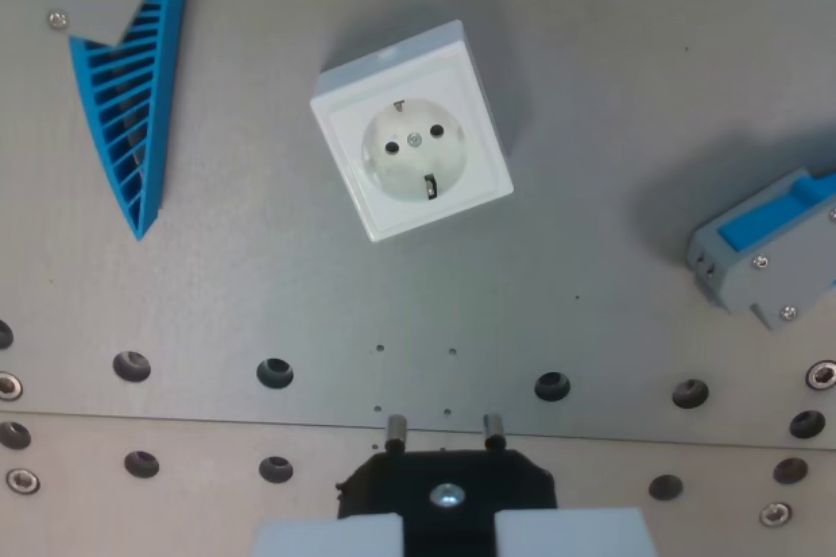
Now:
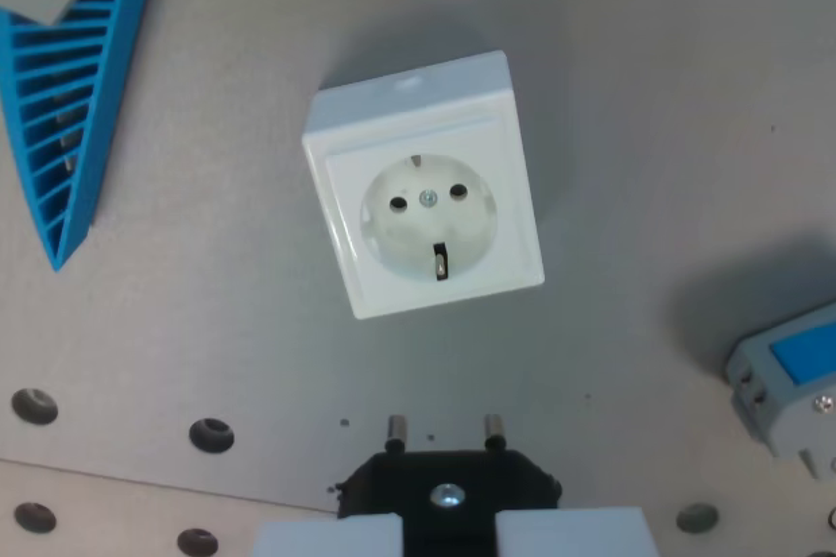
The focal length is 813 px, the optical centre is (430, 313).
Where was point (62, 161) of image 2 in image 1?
[132, 153]
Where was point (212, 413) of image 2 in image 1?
[272, 354]
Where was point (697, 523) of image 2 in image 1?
[691, 400]
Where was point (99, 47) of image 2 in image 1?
[152, 58]
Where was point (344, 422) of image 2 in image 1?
[379, 347]
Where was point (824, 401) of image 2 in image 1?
[760, 260]
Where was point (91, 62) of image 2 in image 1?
[147, 71]
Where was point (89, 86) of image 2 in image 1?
[148, 90]
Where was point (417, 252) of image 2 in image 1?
[411, 182]
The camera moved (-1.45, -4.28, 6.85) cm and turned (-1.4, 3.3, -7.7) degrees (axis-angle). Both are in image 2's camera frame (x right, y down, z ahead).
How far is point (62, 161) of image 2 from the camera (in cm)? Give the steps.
In image 1: (132, 153)
Lens distortion: small
Corrected for the turn = (132, 153) rotated by (1.4, -3.3, 7.7) degrees = (102, 86)
Disparity in y = 86 - 161 = -75 px
Pixels from centre = 86 - 313 = -227 px
Depth = (focal length * move down - pixels from centre * move ahead) / disparity = (813 * (-4.28) - (-227) * 6.85) / (-75) = (-3479.64 - (-1554.95)) / (-75) = -1924.69 / (-75) = 25.7 cm
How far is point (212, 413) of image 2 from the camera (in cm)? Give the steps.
In image 1: (272, 354)
Lens distortion: small
Corrected for the turn = (272, 354) rotated by (1.4, -3.3, 7.7) degrees = (220, 310)
Disparity in y = 310 - 413 = -103 px
Pixels from centre = 310 - 313 = -3 px
Depth = (focal length * move down - pixels from centre * move ahead) / disparity = (813 * (-4.28) - (-3) * 6.85) / (-103) = (-3479.64 - (-20.55)) / (-103) = -3459.09 / (-103) = 33.6 cm
